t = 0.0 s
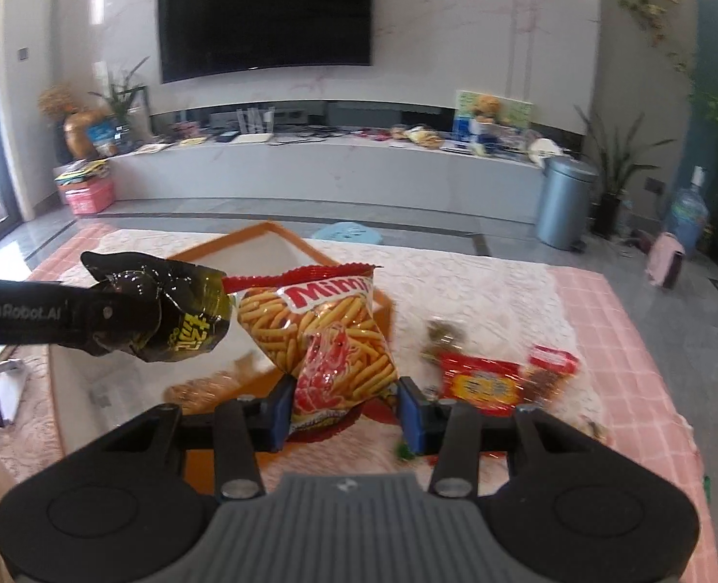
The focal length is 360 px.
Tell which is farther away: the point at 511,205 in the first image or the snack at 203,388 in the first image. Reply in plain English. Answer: Comparing how far the point at 511,205 in the first image and the snack at 203,388 in the first image are from the camera, the farther is the point at 511,205 in the first image.
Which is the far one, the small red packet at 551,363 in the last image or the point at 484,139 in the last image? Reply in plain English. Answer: As for the small red packet at 551,363 in the last image and the point at 484,139 in the last image, the farther away is the point at 484,139 in the last image.
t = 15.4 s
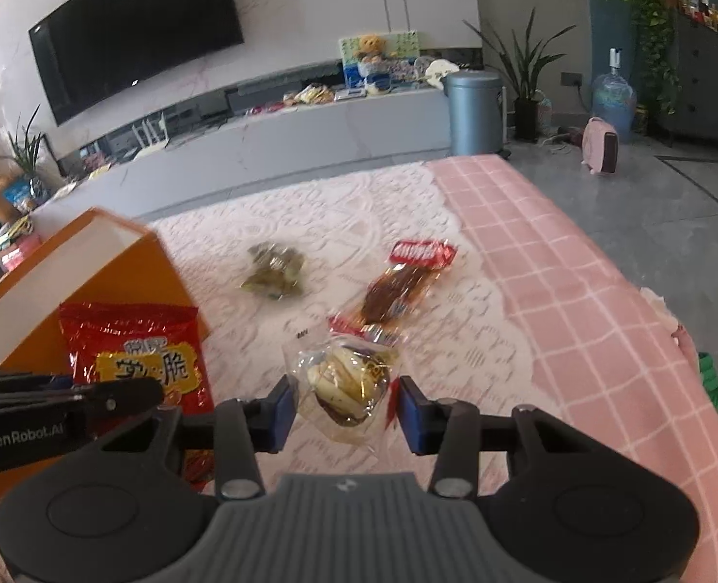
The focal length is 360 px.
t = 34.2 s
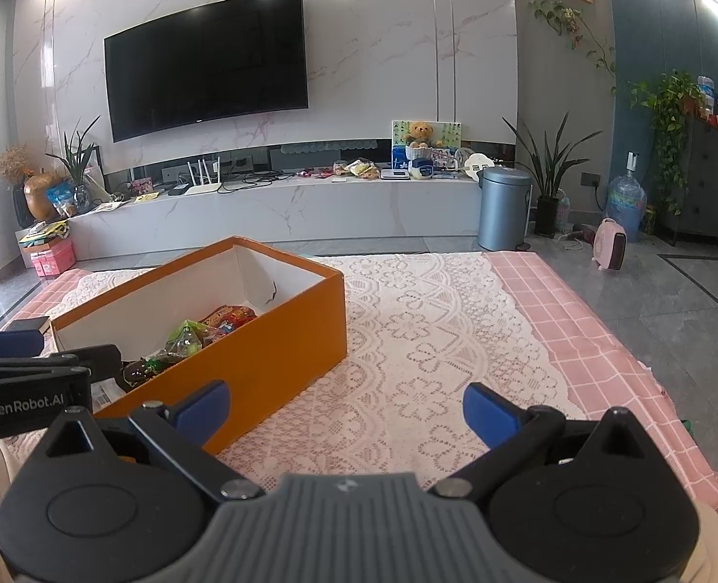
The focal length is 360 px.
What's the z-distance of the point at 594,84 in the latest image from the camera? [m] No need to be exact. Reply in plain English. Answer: Seen from the camera, the point at 594,84 in the latest image lies at a depth of 1.6 m.
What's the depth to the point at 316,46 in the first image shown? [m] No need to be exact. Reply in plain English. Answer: The camera is separated from the point at 316,46 in the first image shown by 1.4 m.
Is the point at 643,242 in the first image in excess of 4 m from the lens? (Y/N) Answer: N
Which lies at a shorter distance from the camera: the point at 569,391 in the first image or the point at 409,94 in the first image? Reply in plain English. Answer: Comparing how far the point at 569,391 in the first image and the point at 409,94 in the first image are from the camera, the nearer is the point at 569,391 in the first image.
